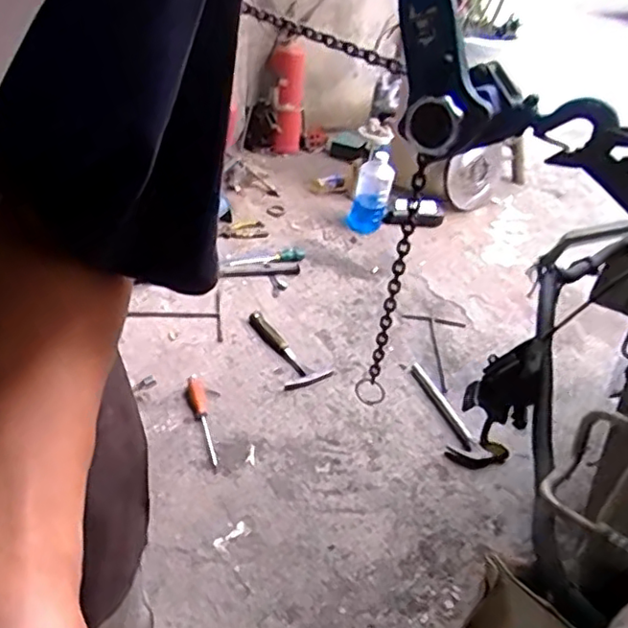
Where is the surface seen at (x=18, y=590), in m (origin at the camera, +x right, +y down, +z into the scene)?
(-0.108, 0.101, 0.220)

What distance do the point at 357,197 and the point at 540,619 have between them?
6.731 feet

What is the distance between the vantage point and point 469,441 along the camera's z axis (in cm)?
151.9

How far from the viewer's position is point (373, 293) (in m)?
2.073

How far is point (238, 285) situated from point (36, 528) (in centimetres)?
176.6

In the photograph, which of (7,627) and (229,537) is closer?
(7,627)

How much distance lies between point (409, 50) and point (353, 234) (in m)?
1.643

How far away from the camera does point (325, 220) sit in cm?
254.3

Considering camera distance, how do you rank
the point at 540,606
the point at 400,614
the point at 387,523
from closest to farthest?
the point at 540,606 → the point at 400,614 → the point at 387,523

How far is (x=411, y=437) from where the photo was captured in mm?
1526

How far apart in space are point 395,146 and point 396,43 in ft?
1.202

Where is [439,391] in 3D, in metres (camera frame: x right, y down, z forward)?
(0.321, 0.204, 1.672)

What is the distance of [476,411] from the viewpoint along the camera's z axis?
1649mm

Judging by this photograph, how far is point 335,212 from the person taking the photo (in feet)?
8.609

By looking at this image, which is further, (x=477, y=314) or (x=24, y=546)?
(x=477, y=314)

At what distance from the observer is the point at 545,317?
80.7 cm

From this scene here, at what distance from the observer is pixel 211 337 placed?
1718mm

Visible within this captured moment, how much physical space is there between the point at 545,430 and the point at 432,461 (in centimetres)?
76.5

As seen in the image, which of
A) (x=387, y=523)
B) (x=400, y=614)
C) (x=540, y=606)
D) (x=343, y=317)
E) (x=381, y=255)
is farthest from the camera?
(x=381, y=255)

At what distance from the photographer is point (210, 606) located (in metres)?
1.100

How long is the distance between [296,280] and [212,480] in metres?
0.886

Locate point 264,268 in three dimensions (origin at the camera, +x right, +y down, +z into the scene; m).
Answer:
(-0.169, -0.147, 2.060)

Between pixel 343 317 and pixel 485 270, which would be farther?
pixel 485 270
